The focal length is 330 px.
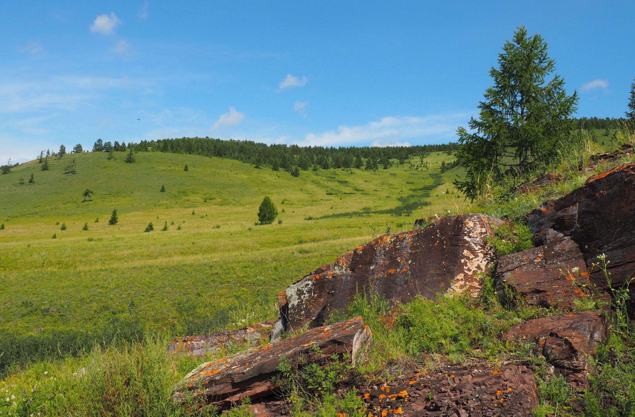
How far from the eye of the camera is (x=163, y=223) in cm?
5778

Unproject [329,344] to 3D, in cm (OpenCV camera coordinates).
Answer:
(14, 165, 400)

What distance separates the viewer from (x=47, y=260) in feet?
96.0

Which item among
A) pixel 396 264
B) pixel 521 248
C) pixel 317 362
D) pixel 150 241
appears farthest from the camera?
pixel 150 241

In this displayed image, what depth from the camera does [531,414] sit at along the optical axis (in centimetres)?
291

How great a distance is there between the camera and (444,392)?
129 inches

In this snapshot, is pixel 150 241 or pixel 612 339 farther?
pixel 150 241

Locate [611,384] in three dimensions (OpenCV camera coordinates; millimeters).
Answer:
(2606, 1562, 2926)

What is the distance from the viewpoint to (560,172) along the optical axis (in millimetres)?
7246

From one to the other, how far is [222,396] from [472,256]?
13.9 ft

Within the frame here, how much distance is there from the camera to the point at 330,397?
3586mm

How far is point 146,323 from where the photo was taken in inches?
566

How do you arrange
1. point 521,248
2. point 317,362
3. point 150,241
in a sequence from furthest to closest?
point 150,241
point 521,248
point 317,362

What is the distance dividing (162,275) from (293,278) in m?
9.51

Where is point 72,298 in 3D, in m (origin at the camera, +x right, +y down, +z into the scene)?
(-13.59, 5.01, 18.34)

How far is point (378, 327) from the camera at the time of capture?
16.1 ft

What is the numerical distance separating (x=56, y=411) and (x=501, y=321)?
5.93 m

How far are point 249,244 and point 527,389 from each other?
33.0 meters

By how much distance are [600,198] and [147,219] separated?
68.9 meters

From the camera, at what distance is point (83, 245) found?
36.2 meters

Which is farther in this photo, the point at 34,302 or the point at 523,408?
the point at 34,302

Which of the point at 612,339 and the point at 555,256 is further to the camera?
the point at 555,256

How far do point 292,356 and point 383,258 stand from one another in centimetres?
296
